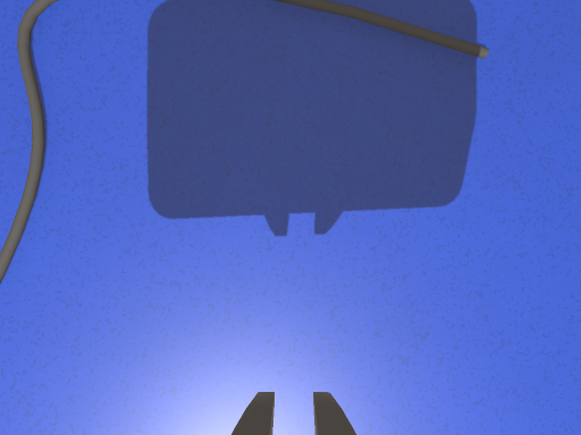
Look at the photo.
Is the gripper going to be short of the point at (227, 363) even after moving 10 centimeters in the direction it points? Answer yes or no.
no
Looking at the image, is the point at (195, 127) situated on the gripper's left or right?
left
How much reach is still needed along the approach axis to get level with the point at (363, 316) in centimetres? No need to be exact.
7
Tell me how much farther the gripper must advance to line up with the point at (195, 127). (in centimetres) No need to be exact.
8
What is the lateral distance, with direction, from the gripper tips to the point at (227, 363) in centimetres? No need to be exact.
left: 3
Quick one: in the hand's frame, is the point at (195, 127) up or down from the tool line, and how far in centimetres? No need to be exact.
up: 8
